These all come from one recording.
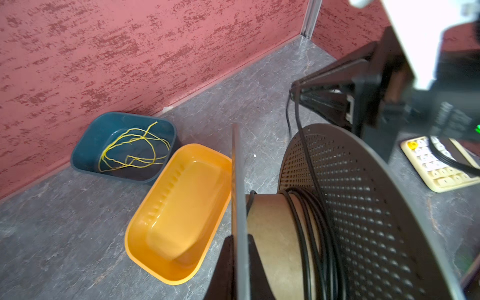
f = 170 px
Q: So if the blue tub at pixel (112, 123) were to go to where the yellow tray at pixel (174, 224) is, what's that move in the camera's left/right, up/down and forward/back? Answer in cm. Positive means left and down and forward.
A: (-20.6, 22.9, -8.7)
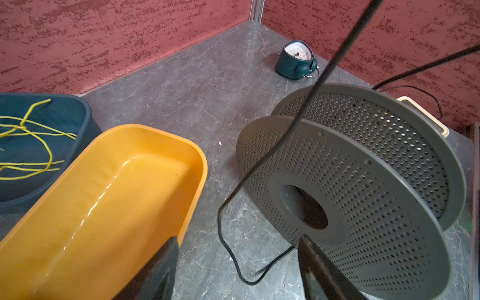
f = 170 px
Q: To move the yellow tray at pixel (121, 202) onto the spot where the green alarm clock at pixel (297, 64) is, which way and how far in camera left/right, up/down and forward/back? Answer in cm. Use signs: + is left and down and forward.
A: (-32.3, -27.2, 16.7)
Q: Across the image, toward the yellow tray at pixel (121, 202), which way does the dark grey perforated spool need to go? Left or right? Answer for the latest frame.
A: left
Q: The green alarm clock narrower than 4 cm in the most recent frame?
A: No
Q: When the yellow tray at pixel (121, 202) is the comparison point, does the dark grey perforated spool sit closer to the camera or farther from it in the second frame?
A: closer
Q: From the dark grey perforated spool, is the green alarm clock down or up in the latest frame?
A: up
